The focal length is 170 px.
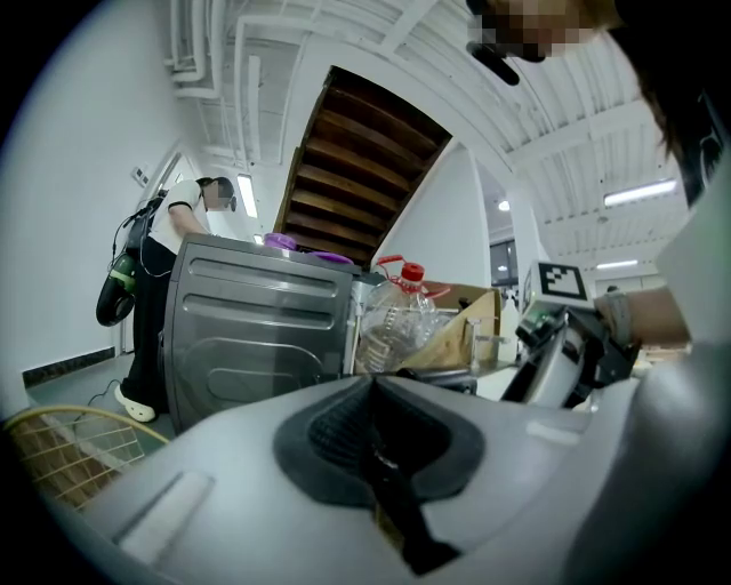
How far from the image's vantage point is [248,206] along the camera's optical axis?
230.7 cm

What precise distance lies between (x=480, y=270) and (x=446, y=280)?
1.026 ft

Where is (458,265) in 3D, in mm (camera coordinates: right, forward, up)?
(698, 1270, 210)

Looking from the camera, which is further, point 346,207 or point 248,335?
point 346,207

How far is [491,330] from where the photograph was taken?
629 mm

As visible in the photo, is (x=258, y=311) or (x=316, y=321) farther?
(x=316, y=321)

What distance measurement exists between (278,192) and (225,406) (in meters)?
2.897

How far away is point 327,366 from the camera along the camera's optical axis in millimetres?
471

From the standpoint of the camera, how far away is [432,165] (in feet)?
4.837

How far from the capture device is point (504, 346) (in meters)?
0.589

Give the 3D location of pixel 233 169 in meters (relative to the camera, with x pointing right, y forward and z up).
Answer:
(-1.740, 1.570, 1.562)

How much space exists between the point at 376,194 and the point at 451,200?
31.43 inches

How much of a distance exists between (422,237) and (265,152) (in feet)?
6.619

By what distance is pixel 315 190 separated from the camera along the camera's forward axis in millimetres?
1603

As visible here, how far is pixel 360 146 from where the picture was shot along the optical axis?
1.324 meters

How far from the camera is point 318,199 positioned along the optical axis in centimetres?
165.4

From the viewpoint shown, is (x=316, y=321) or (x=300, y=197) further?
(x=300, y=197)

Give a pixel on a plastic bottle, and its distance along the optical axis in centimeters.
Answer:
[400, 315], 46.6 centimeters
